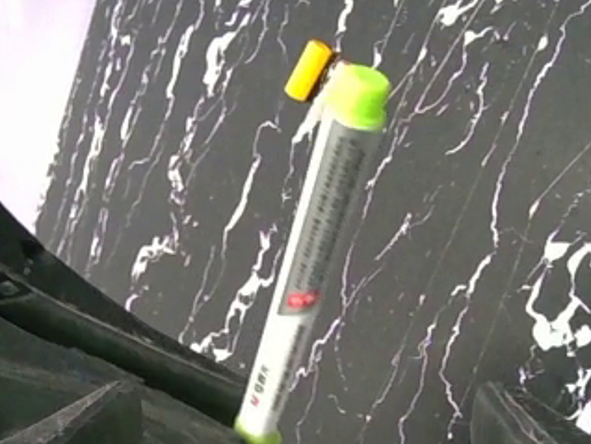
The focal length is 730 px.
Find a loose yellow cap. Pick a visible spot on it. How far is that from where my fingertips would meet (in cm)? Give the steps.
Where the fingertips would meet: pixel (305, 394), depth: about 14.9 cm
Loose yellow cap: pixel (303, 67), depth: about 38.1 cm
Forward = object depth - fingertip depth = 38.1 - 14.9 = 23.2 cm
Right of the fingertips: about -1.3 cm
Down from the fingertips: about -14.4 cm
Straight-line distance = sqrt(forward^2 + right^2 + down^2) = sqrt(23.2^2 + (-1.3)^2 + (-14.4)^2) = 27.3 cm
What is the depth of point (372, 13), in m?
0.360
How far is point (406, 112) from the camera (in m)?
0.333
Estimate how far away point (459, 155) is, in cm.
30.5
